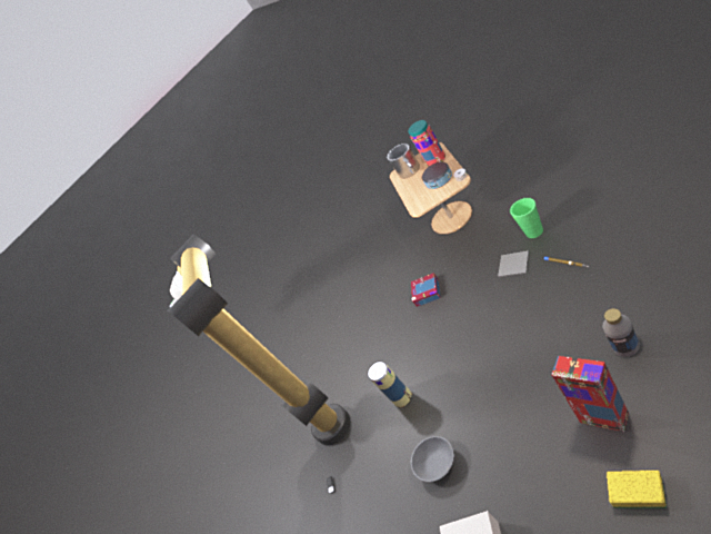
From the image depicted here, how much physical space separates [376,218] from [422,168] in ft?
1.129

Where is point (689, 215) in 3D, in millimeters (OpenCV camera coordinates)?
(787, -122, 1326)

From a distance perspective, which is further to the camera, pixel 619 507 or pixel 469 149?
pixel 469 149

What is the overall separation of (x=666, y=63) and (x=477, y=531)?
1493 millimetres

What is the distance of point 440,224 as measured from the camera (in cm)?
178.8

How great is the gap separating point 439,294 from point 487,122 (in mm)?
789

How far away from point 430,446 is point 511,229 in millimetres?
674

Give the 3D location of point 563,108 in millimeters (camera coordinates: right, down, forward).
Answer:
(687, -522, 1854)

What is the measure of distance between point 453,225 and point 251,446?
89.0cm

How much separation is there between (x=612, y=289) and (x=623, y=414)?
0.331m

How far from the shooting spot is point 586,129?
5.660 ft

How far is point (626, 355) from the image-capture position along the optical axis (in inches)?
46.34

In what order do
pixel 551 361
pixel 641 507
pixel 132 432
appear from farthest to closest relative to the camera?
pixel 132 432, pixel 551 361, pixel 641 507

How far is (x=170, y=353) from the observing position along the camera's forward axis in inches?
85.15

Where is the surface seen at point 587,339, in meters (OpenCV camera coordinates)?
(0.517, 0.162, 1.255)

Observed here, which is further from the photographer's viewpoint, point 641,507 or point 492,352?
point 492,352

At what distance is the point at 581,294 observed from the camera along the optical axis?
1342 millimetres

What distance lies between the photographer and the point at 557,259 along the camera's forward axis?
144.1 cm

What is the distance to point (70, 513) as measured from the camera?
1840 mm

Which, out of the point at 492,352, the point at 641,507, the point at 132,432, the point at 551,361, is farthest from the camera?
the point at 132,432

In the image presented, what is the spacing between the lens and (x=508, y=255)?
154.6 cm

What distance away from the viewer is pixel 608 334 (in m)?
1.148
